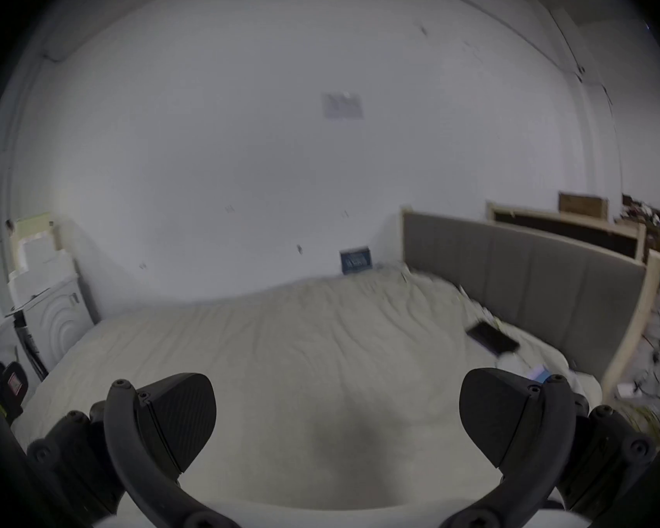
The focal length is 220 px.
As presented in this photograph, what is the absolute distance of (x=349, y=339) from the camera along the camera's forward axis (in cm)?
64.4

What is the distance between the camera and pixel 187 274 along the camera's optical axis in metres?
1.10

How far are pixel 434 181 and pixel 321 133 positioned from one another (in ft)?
2.49

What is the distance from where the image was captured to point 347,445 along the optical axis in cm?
32.8

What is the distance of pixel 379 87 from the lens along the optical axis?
3.371ft

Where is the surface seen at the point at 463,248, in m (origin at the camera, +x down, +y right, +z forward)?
(-0.055, 0.485, 0.704)

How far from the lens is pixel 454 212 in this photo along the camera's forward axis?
1.33 meters

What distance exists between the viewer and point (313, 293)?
1.02 meters

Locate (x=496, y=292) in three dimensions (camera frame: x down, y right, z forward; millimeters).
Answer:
(90, 524, 560)

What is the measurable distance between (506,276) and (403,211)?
734mm

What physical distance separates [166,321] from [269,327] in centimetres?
61.4

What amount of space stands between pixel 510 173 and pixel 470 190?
0.56 meters

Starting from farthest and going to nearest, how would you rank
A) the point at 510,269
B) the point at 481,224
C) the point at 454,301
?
1. the point at 454,301
2. the point at 481,224
3. the point at 510,269

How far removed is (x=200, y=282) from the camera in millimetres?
1127

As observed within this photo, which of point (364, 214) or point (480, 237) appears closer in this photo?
point (480, 237)

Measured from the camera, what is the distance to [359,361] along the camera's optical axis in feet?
1.80

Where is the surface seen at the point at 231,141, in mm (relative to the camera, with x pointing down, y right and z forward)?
(-643, -527, 974)

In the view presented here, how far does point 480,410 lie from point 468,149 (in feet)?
5.67

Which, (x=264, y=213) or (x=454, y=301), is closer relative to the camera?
(x=454, y=301)

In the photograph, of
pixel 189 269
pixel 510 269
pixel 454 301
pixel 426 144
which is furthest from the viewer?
pixel 426 144

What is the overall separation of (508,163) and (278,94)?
1.82 meters

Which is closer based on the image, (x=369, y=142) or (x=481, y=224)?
(x=481, y=224)

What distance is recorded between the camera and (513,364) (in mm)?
366
